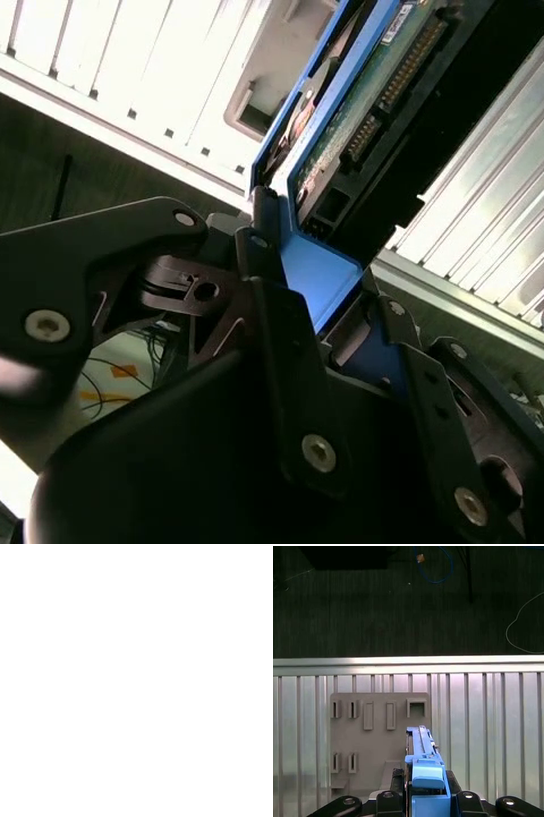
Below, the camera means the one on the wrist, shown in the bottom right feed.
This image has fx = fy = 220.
Point (483, 648) and the grey fixture plate at pixel (376, 726): which is further from the camera?
Point (483, 648)
Range to point (347, 599)? Answer in m. No need to be exact.
1.31 metres
What's the camera's distance to point (511, 722)? Answer in m. No need to be exact.
0.48 metres
Is point (286, 645) in front of point (468, 676), as seen from the camera? Answer yes or no.
No
In this picture, how far from the camera is point (316, 807)? Answer in m. No need to be exact.
0.47 metres
distance camera point (302, 562)
Answer in m. No need to be exact.
1.31 metres
